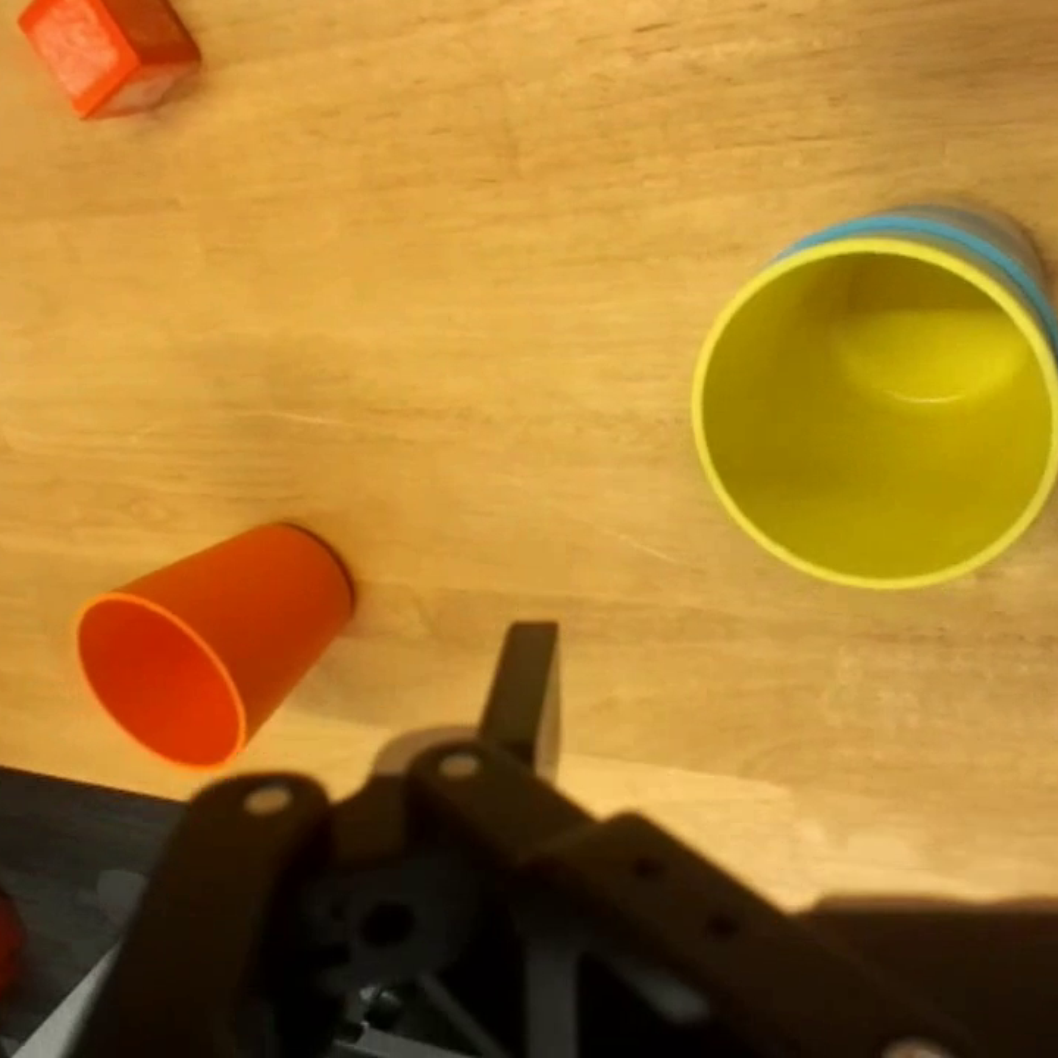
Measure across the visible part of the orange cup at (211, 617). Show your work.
Real size ≈ 6.9 cm
Endpoints: (185, 557), (260, 725)
Apparent size = sqrt((260 - 185)^2 + (725 - 557)^2) = 184 px
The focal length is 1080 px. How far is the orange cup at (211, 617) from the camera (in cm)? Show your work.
Distance from the camera = focal length * real size / apparent size = 1080 * 6.9 / 184 = 40.5 cm
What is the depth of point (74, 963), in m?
2.312
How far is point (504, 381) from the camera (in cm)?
37.7
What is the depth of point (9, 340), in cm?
46.2
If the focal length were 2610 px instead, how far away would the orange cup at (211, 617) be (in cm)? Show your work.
Distance from the camera = focal length * real size / apparent size = 2610 * 6.9 / 184 = 97.9 cm
